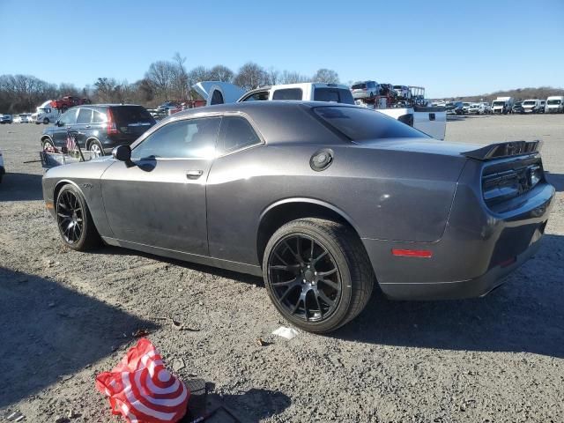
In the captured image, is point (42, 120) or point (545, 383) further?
point (42, 120)

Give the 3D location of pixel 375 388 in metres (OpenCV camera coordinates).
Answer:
(0.51, 0.96, 2.38)

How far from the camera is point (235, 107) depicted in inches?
140

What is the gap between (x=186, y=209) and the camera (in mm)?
3562

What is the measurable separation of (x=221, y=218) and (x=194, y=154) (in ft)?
2.20

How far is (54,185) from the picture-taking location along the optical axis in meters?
4.88

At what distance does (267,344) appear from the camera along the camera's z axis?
2.87m

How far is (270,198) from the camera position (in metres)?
3.06

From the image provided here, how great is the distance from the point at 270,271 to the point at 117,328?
3.77 feet

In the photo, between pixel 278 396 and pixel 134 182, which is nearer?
pixel 278 396

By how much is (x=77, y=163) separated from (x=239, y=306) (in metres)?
2.59

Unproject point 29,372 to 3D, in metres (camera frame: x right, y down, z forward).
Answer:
(-1.49, 0.95, 2.59)

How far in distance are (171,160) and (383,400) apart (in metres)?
2.54

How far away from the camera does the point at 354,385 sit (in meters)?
2.41

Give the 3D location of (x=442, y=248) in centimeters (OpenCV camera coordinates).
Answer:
(91, 21, 247)

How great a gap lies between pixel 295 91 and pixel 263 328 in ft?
22.4

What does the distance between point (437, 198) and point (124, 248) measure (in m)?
3.40

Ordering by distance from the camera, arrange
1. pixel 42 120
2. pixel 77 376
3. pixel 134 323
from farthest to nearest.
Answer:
pixel 42 120 → pixel 134 323 → pixel 77 376

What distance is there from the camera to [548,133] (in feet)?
72.1

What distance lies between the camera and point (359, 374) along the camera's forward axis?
2.52 meters

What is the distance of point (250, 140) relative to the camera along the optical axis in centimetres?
335

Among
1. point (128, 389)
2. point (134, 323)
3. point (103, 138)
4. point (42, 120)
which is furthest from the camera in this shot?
point (42, 120)

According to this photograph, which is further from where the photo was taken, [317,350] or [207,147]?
[207,147]
